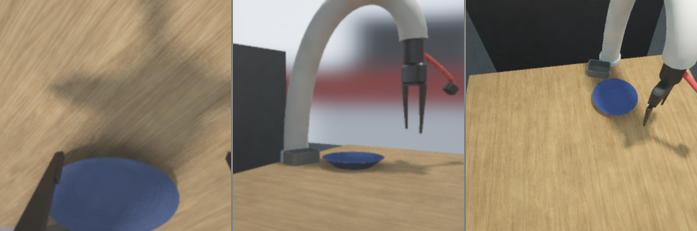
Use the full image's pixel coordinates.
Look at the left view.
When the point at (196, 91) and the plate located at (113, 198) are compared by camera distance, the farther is the plate located at (113, 198).
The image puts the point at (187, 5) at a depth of 0.184 metres.
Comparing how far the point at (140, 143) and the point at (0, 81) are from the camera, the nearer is the point at (0, 81).
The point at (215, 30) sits 0.194 metres from the camera.
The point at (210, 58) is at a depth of 0.208 metres.
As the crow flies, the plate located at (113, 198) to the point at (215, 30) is 0.234 metres.
